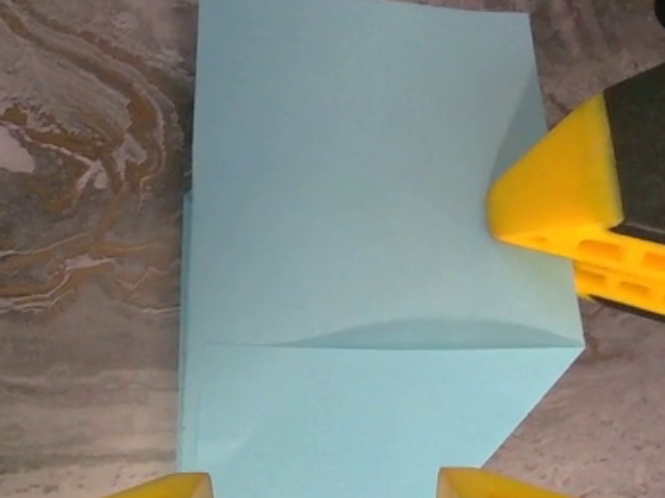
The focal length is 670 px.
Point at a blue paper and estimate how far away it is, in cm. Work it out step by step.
Pixel: (368, 344)
Endpoints: (184, 319), (581, 328)
Size in pixels = sqrt((581 - 184)**2 + (328 - 319)**2) = 397 px
Actual size ~ 9.8 cm
Depth = focal length * actual size / size in pixels = 670 * 9.8 / 397 = 16.5 cm
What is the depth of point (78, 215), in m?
0.167
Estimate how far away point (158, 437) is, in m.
0.162
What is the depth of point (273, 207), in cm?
17.1
